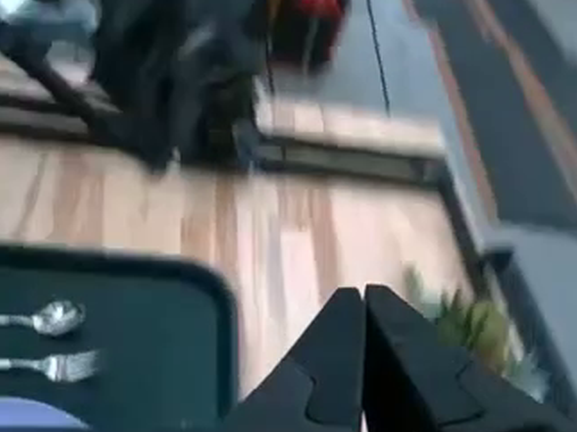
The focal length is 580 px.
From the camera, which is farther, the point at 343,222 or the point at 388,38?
the point at 388,38

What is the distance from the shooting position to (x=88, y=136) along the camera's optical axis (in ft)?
2.664

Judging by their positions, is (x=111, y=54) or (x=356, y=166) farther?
(x=356, y=166)

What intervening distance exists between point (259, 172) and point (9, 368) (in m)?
0.423

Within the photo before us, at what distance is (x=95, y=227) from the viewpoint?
718 millimetres

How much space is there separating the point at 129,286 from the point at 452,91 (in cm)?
243.4

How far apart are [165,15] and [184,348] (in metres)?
0.380

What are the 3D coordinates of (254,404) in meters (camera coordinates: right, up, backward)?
(-0.004, -0.021, -0.064)

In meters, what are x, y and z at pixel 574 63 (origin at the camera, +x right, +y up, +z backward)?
(1.677, 0.895, -3.341)

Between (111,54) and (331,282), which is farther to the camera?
(331,282)

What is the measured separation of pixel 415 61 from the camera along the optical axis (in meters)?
2.911

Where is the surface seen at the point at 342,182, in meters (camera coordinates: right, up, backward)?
(0.082, 0.050, -0.882)

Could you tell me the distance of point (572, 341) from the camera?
6.287 feet

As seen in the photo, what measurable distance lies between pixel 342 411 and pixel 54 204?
731mm

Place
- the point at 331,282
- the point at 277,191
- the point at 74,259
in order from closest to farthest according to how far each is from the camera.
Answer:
1. the point at 74,259
2. the point at 331,282
3. the point at 277,191

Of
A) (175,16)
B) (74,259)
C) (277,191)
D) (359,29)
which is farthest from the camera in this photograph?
(359,29)

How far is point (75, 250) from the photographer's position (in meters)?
0.670

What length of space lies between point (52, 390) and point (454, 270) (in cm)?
53.2

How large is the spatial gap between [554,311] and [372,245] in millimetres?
1456

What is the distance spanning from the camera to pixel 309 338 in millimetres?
81

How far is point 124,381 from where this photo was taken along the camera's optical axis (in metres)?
0.596

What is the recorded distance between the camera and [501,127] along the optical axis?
8.825 ft

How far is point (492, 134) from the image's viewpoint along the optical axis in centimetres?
262.6
